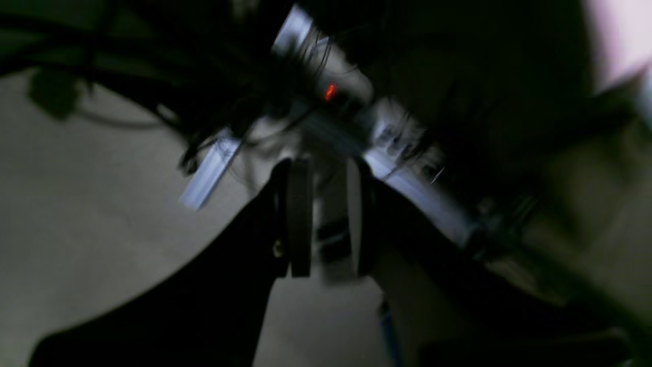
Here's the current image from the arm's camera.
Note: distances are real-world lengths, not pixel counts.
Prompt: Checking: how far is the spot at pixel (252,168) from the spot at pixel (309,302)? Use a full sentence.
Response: Measured point to point, the spot at pixel (252,168) and the spot at pixel (309,302) are 445 mm apart.

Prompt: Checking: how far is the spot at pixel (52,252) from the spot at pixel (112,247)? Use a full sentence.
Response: Measured point to point, the spot at pixel (52,252) and the spot at pixel (112,247) are 157 mm apart.

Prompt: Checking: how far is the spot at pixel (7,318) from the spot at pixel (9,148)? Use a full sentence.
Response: Measured point to point, the spot at pixel (7,318) and the spot at pixel (9,148) are 520 mm apart.

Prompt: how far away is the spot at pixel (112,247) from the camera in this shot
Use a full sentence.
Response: From the lens, the spot at pixel (112,247) is about 780 mm away.

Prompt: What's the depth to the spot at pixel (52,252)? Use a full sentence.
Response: The spot at pixel (52,252) has a depth from the camera of 762 mm.

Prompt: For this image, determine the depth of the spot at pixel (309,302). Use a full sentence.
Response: The camera is separated from the spot at pixel (309,302) by 862 mm.

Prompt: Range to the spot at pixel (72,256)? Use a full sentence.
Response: The camera sees the spot at pixel (72,256) at a depth of 772 mm.

